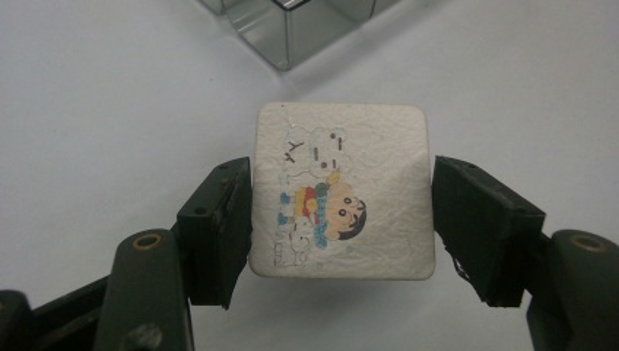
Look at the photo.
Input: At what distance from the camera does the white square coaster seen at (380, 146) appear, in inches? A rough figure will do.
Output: around 4 inches
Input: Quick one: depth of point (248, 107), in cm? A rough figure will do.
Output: around 17 centimetres
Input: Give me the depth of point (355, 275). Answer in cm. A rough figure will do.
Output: around 8 centimetres
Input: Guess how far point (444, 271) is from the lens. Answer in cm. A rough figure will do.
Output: around 13 centimetres
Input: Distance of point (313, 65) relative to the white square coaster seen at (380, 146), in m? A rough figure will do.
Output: around 0.10 metres
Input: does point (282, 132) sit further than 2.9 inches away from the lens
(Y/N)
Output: Y
